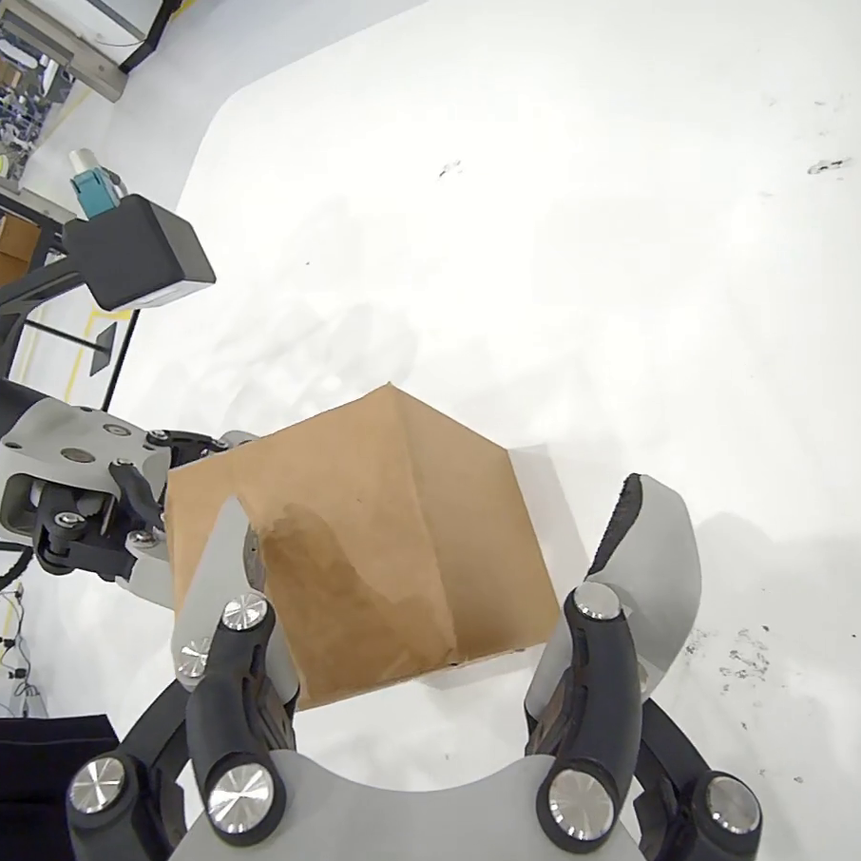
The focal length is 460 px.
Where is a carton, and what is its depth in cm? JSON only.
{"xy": [383, 533], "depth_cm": 12.4}
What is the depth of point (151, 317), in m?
0.47
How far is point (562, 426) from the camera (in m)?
0.19
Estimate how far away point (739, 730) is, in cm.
13.3
